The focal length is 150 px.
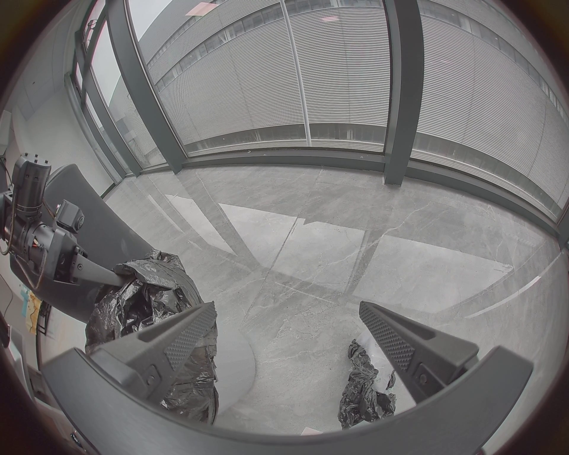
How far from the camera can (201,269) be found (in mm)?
432

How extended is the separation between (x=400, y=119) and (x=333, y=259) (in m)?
0.457

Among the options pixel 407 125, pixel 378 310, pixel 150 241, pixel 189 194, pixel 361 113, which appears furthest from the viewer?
pixel 189 194

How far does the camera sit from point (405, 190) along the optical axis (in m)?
0.457

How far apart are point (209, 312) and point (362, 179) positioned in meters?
0.632

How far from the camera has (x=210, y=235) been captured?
0.517 metres

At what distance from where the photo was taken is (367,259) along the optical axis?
1.128 feet

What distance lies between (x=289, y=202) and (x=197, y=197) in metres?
0.496

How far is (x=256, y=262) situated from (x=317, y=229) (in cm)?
19.8

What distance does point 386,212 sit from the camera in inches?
16.40

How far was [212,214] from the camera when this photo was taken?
594 mm

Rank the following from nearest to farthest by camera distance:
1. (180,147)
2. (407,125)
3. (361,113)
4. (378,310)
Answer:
(378,310)
(407,125)
(361,113)
(180,147)

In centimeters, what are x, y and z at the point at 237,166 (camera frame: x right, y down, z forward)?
(-26.5, -36.1, 84.6)

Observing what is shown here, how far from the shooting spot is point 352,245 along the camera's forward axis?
379 millimetres

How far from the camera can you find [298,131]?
65.1 centimetres

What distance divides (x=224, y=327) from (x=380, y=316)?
0.364m

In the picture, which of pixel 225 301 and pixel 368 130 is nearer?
pixel 225 301

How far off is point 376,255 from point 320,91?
2.070ft

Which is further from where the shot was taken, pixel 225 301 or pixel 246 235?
pixel 246 235

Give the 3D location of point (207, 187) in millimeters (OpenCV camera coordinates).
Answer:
(-408, -220, 765)

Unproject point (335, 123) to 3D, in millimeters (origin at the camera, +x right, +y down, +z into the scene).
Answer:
(226, -442, 552)

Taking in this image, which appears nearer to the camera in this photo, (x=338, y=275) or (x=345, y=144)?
(x=338, y=275)

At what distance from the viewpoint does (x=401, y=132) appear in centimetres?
34.5
